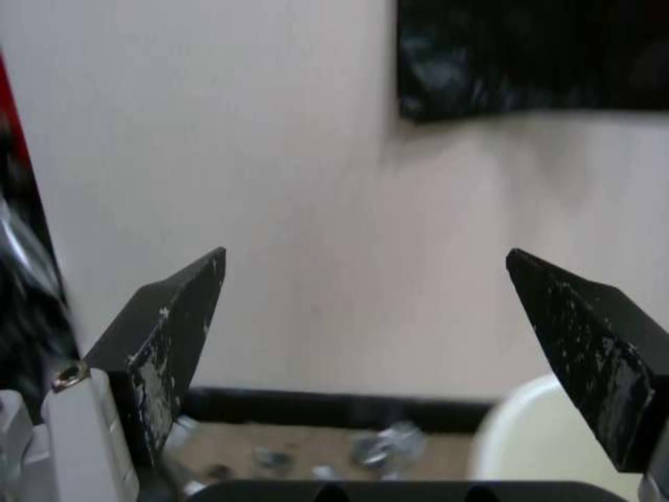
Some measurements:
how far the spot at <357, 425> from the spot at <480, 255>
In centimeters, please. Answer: 27.9 centimeters.
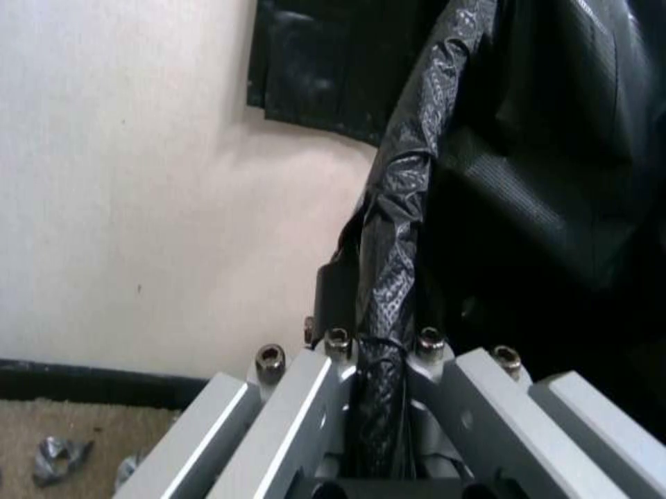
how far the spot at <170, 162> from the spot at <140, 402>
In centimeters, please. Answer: 29.3 centimeters.
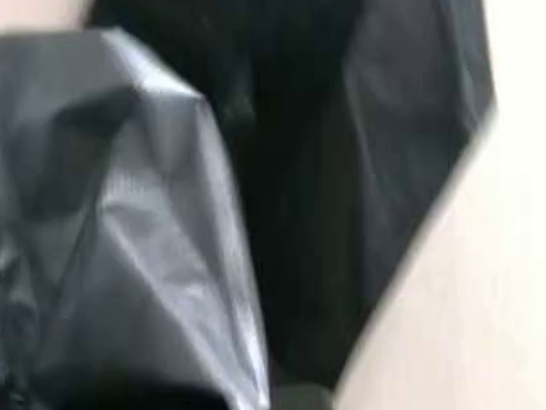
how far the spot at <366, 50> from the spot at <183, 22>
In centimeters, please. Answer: 12.7 centimeters.
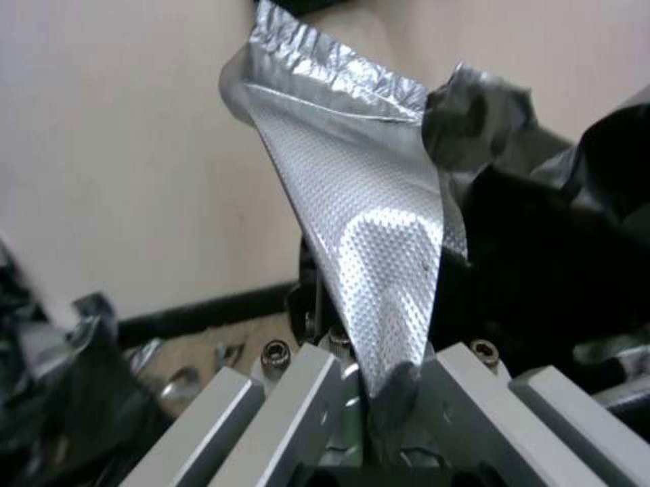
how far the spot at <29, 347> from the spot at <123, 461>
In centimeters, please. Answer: 26.8 centimeters.
